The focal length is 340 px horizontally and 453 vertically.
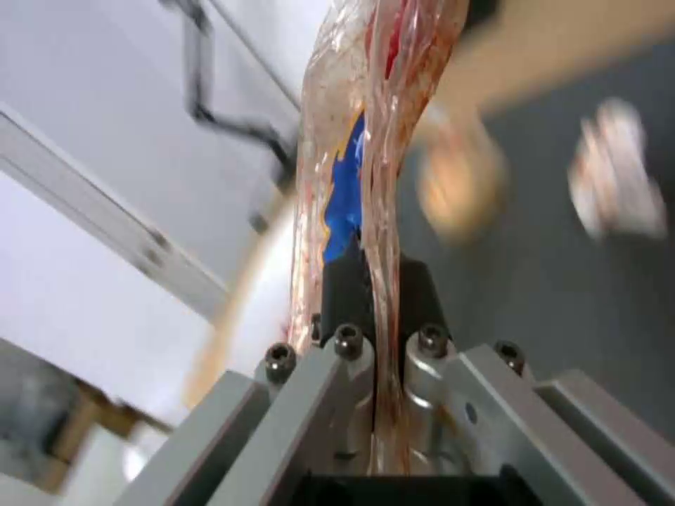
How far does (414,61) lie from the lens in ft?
0.380

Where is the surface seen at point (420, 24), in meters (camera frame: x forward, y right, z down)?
(0.115, 0.028, -0.059)

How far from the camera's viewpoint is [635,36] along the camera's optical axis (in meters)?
0.346

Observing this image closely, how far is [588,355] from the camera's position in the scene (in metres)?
0.251

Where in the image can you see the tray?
[358,127]

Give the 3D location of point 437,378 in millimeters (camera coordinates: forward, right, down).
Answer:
(89, 26, 24)

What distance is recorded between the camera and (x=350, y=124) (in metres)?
0.136

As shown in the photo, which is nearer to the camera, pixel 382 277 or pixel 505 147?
pixel 382 277

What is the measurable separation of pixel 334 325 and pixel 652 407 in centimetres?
23.6

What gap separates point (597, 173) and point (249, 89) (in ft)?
3.112

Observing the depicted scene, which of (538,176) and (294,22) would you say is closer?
(538,176)

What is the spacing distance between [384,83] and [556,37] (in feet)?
1.490

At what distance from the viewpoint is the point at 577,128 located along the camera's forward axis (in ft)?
1.140

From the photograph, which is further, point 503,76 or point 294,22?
point 294,22

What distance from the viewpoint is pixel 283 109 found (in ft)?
3.353

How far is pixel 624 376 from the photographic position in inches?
9.07

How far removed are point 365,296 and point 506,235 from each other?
294 millimetres

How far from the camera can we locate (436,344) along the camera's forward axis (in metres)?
0.093
